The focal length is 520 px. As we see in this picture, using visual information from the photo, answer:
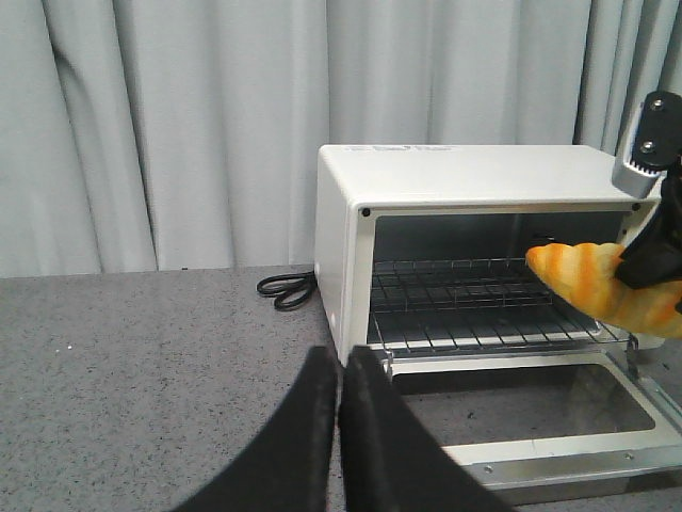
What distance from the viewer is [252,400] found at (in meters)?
0.512

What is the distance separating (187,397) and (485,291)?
0.384 m

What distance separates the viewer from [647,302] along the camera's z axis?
399 millimetres

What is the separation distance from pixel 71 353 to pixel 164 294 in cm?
14.1

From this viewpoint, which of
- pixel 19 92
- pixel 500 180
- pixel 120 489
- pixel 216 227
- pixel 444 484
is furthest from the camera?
pixel 216 227

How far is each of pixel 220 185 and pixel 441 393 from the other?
395 millimetres

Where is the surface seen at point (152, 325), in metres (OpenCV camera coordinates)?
(-0.222, 0.107, 0.621)

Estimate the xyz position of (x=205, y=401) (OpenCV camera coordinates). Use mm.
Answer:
(-131, 161, 508)

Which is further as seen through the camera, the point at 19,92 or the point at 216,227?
the point at 216,227

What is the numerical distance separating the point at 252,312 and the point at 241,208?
0.159 meters

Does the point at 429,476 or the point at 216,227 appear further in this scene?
the point at 216,227

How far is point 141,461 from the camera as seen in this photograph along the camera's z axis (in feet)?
1.442

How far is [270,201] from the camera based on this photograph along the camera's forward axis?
0.739 metres

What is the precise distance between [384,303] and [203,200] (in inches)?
11.22

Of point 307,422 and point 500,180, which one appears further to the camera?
point 500,180

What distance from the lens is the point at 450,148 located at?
642 millimetres

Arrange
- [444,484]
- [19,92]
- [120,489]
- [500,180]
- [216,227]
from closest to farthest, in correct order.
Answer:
[444,484]
[120,489]
[500,180]
[19,92]
[216,227]

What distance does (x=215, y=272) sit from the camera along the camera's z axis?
29.48 inches

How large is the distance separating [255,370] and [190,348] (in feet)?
0.280

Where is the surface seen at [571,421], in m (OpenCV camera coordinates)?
(0.218, 0.177, 0.502)

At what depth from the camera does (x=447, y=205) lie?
0.462 m

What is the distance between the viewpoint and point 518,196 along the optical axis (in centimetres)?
47.9

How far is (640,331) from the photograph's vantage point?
1.347 feet
